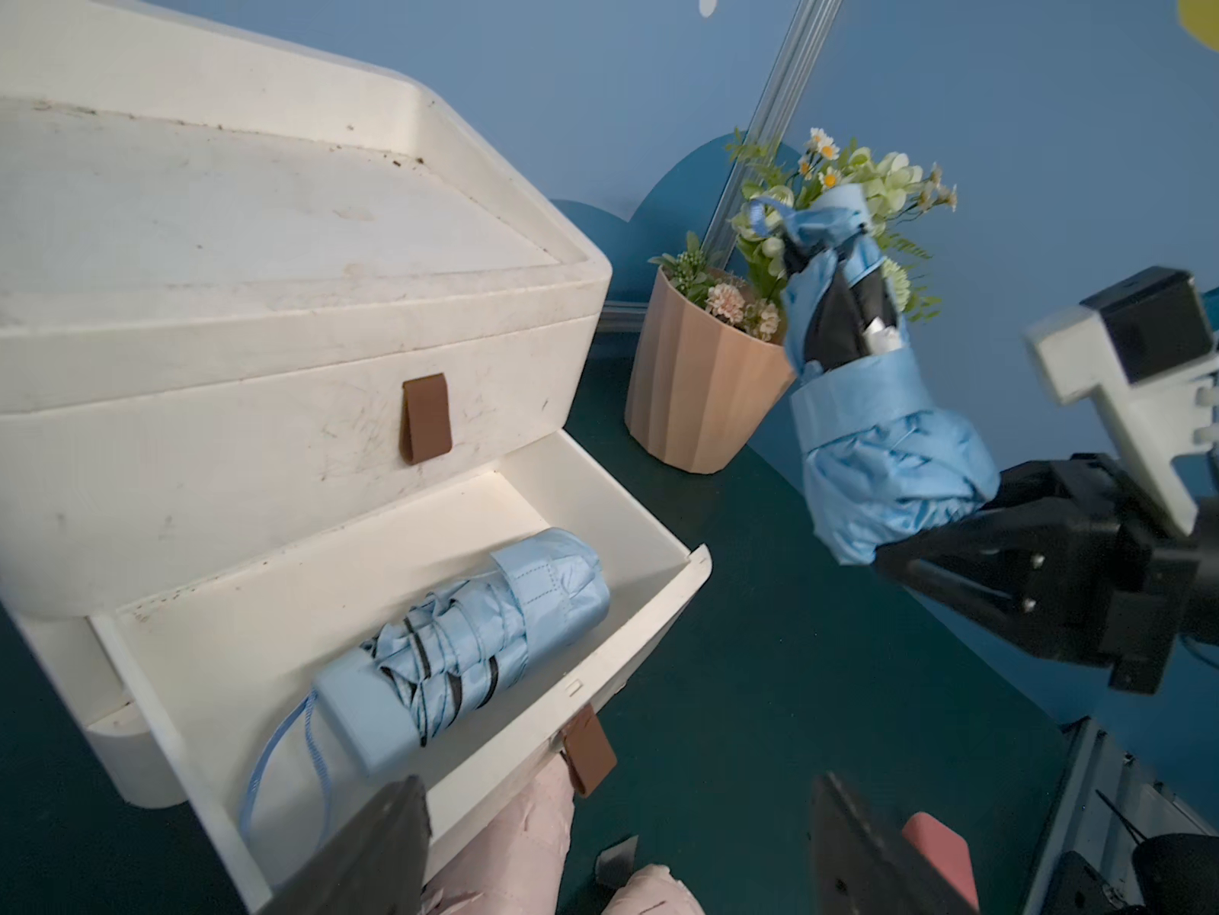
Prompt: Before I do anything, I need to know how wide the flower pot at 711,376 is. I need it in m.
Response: Looks like 0.16 metres.

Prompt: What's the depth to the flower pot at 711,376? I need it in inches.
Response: 21 inches or so.

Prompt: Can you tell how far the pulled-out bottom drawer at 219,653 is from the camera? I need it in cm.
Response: Maybe 24 centimetres.

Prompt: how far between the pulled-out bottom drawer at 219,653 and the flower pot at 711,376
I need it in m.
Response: 0.44 metres or so.

